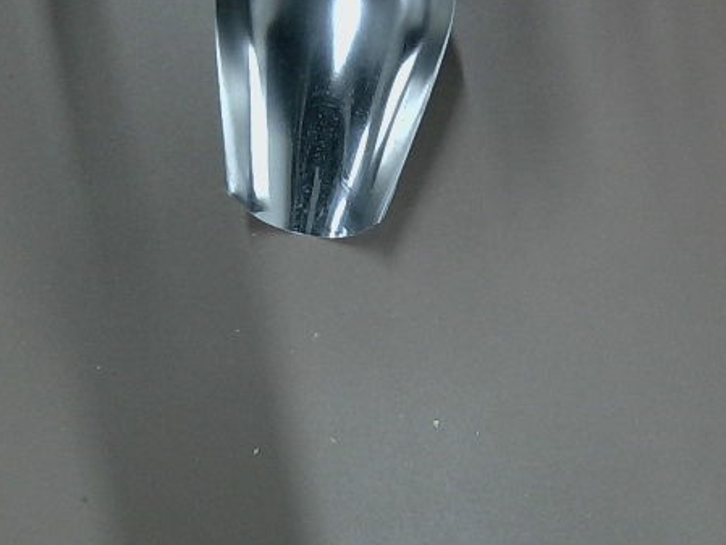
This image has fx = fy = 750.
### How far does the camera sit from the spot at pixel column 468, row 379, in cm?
Maybe 33.9 cm.

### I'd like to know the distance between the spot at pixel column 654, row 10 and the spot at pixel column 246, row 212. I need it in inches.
About 8.0 in apart.

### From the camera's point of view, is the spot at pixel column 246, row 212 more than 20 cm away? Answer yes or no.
yes

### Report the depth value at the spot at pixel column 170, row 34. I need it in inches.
About 13.4 in.

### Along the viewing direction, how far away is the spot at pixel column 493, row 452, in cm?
It's about 33.9 cm away.

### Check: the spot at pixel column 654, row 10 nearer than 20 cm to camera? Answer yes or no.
no

